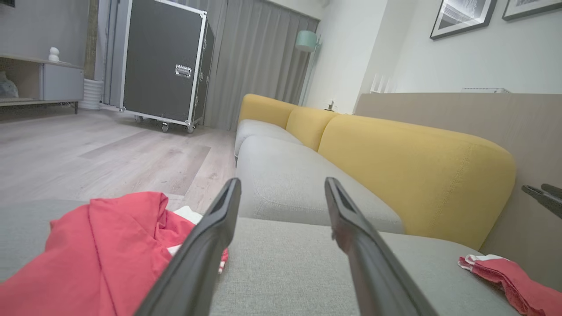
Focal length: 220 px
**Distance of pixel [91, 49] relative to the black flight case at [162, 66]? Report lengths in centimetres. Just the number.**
101.4

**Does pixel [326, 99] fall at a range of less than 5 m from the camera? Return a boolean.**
True

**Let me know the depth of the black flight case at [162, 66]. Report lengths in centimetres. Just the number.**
217.0

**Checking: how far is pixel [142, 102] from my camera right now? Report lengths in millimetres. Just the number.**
2237

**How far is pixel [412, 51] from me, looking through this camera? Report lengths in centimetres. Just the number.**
171.7

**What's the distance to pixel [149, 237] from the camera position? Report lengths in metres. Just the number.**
0.256

